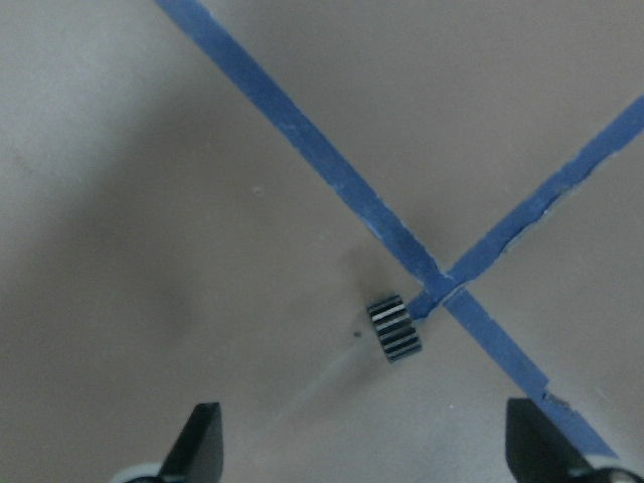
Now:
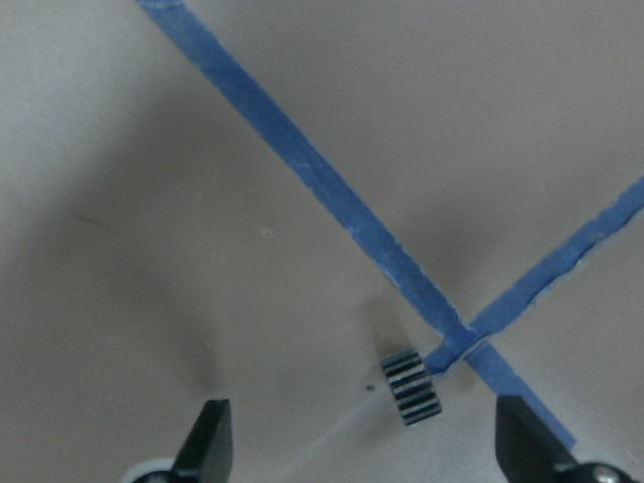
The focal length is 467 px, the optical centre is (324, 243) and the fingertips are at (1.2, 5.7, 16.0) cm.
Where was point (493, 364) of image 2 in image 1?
[470, 309]
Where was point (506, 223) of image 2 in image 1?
[478, 178]
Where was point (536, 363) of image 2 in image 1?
[510, 308]
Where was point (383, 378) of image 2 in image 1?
[369, 325]
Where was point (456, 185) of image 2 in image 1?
[432, 143]
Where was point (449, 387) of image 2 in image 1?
[430, 332]
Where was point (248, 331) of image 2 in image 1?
[240, 284]
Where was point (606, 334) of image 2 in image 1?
[573, 279]
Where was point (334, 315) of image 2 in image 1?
[321, 266]
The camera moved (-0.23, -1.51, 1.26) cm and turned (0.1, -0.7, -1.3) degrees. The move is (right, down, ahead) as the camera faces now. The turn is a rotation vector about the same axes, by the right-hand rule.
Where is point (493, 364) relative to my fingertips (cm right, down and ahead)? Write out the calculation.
In image 1: (470, 309)
Lens distortion: small
Corrected for the turn = (470, 309) rotated by (-0.1, 0.7, 1.3) degrees = (475, 313)
Disparity in y = 313 - 364 = -51 px
Pixels from centre = 313 - 243 = 70 px
Depth = (focal length · move down - pixels from centre · move ahead) / disparity = (467 · (-1.51) - 70 · 1.26) / (-51) = (-705.17 - 88.2) / (-51) = -793.37 / (-51) = 15.6 cm
Right of the camera = (x - centre x) · depth / focal length = (493 - 324) · 15.6 / 467 = 5.6 cm
Down from the camera = (y - centre y) · depth / focal length = (364 - 243) · 15.6 / 467 = 4.0 cm
Offset = (right, down, depth) - fingertips = (5.6, 4.0, 15.6) - (1.2, 5.7, 16.0) = (4.4, -1.7, -0.4) cm
Is that point where the fingertips would close? maybe
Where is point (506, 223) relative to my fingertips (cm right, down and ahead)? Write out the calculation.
In image 1: (478, 178)
Lens distortion: small
Corrected for the turn = (478, 178) rotated by (-0.1, 0.7, 1.3) degrees = (486, 182)
Disparity in y = 182 - 223 = -41 px
Pixels from centre = 182 - 243 = -61 px
Depth = (focal length · move down - pixels from centre · move ahead) / disparity = (467 · (-1.51) - (-61) · 1.26) / (-41) = (-705.17 - (-76.86)) / (-41) = -628.31 / (-41) = 15.3 cm
Right of the camera = (x - centre x) · depth / focal length = (506 - 324) · 15.3 / 467 = 6.0 cm
Down from the camera = (y - centre y) · depth / focal length = (223 - 243) · 15.3 / 467 = -0.7 cm
Offset = (right, down, depth) - fingertips = (6.0, -0.7, 15.3) - (1.2, 5.7, 16.0) = (4.8, -6.4, -0.7) cm
Is that point where the fingertips would close? no
